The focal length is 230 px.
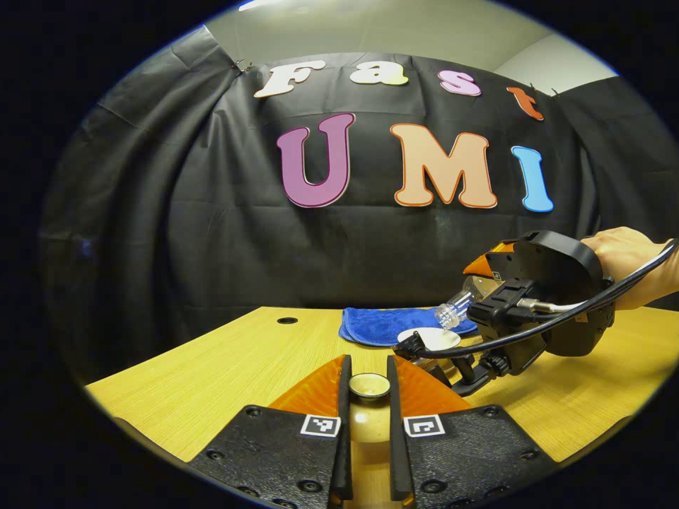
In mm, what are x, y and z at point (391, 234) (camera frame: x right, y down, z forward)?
(145, -65, 622)

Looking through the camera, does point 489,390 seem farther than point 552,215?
No

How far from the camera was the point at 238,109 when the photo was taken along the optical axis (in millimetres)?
651

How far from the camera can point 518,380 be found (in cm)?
17.4

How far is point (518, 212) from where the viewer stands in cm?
56.6

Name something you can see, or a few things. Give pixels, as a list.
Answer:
- teacup lid [370, 384]

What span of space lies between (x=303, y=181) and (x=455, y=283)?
57.5 centimetres

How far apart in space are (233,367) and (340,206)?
1.719 ft

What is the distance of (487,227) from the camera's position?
58.4 centimetres

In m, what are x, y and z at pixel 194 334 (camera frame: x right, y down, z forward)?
(-0.474, 0.281, 0.575)

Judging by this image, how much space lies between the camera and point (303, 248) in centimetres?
65.8

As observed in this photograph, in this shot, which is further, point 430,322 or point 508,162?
point 508,162

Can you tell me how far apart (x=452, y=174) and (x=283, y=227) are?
0.544 meters

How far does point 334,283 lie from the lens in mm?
658

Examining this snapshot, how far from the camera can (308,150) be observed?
633 mm

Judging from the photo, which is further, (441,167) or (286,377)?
(441,167)

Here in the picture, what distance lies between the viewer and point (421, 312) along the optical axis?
0.458 metres

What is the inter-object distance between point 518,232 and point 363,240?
0.517 meters
